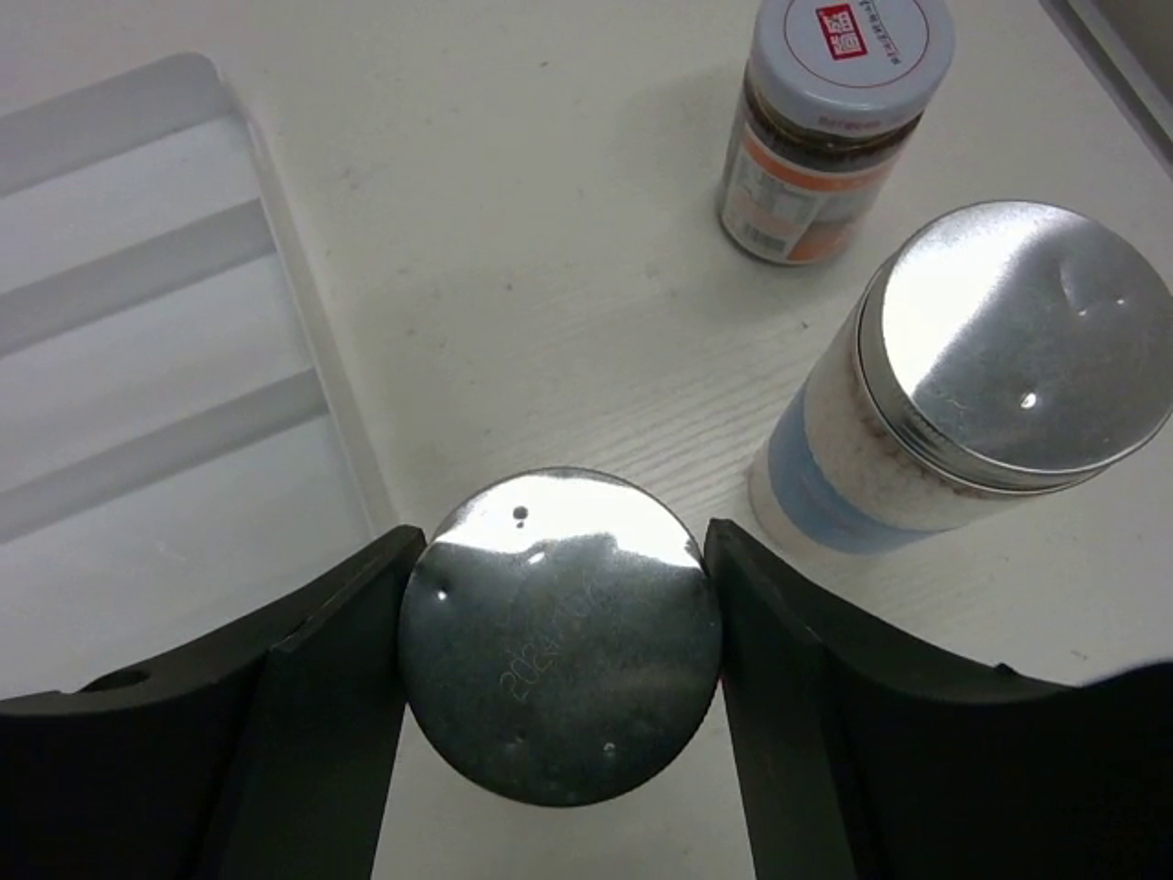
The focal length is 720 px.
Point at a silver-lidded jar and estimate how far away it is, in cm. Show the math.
Position in the image: (996, 371)
Edge pixels: (905, 242), (1001, 508)
Size in pixels = sqrt((1001 - 905)^2 + (508 - 242)^2) = 283 px
Physical size ≈ 5.7 cm
Distance from the camera = focal length * physical size / size in pixels = 720 * 5.7 / 283 = 14.5 cm
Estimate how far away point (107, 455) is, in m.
0.278
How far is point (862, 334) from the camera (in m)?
0.145
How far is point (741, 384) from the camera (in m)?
0.292
